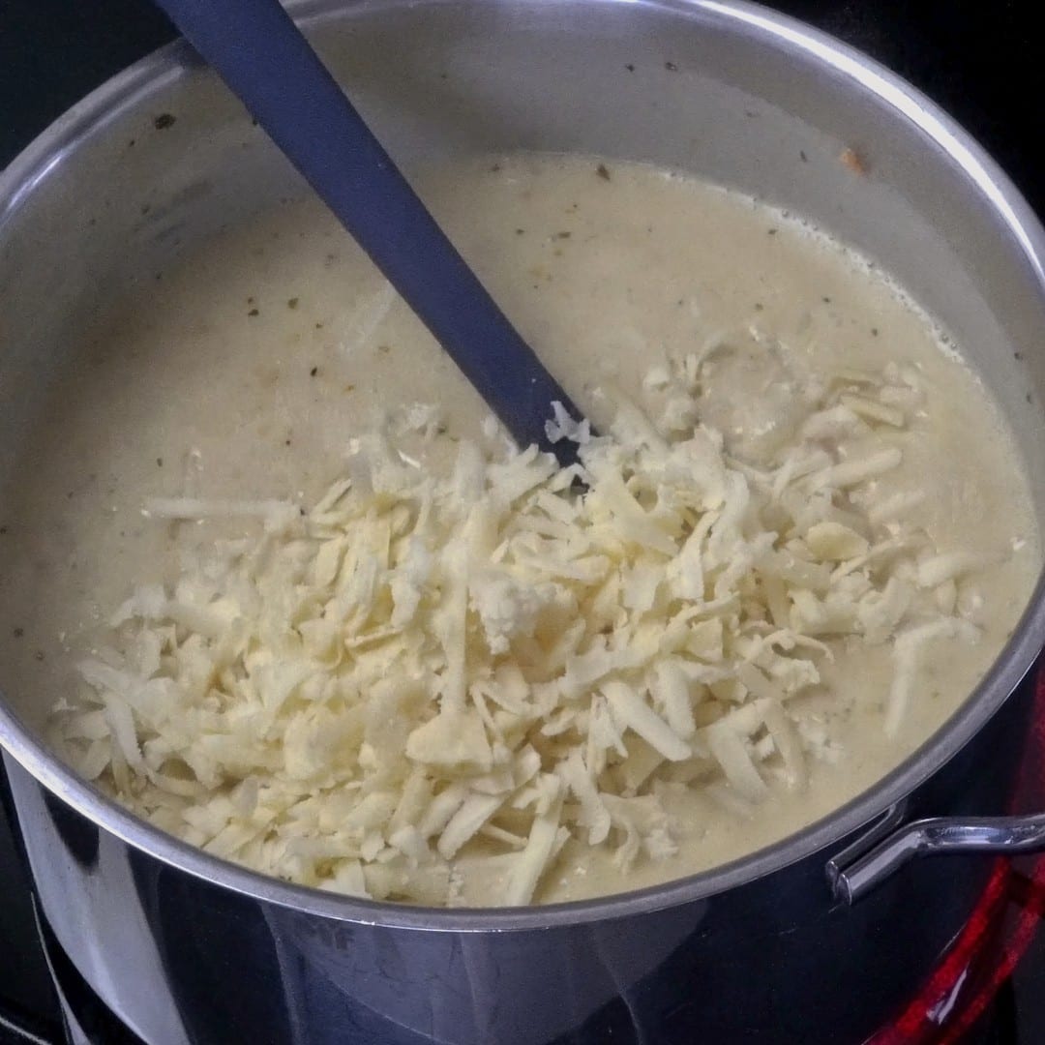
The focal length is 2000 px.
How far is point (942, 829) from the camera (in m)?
0.31
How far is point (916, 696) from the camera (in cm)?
38.4
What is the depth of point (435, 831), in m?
0.35
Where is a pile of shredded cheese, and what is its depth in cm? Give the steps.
Location: (519, 644)
Edge pixels: (74, 764), (970, 557)
Apparent span = √((970 - 74)² + (764 - 557)²) = 920 px
Actual span ≈ 17.0 cm
Depth = focal length · actual span / apparent span = 2000 · 17.0 / 920 = 37.0 cm
